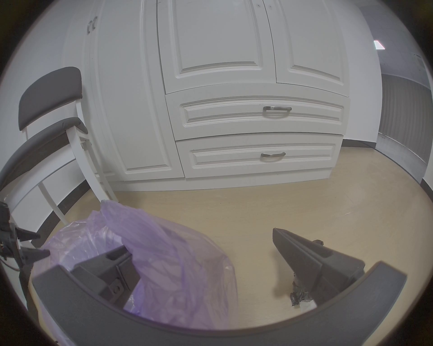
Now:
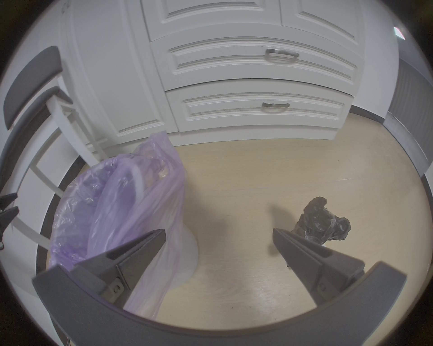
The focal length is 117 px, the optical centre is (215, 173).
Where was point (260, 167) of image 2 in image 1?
[261, 213]
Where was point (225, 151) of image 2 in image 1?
[228, 198]
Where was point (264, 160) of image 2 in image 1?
[265, 206]
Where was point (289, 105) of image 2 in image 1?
[285, 153]
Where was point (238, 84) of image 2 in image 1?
[240, 138]
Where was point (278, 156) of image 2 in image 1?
[277, 201]
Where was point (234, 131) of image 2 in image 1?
[235, 179]
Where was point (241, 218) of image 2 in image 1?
[245, 264]
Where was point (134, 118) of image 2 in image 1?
[144, 161]
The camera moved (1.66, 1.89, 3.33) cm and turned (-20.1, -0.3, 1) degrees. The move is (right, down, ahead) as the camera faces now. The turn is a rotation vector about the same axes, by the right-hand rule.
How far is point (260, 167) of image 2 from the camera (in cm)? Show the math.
In image 1: (261, 213)
Lens distortion: small
With the camera's turn undone = (261, 213) rotated by (20.1, 0.3, -1) degrees = (260, 170)
Disparity in y = 170 - 167 = 3 px, too small to triangulate
Depth by eye: about 40.9 cm
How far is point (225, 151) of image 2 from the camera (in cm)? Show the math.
In image 1: (228, 198)
Lens distortion: small
With the camera's turn undone = (228, 198) rotated by (20.1, 0.3, -1) degrees = (229, 156)
Disparity in y = 156 - 151 = 5 px, too small to triangulate
Depth by eye: about 48.6 cm
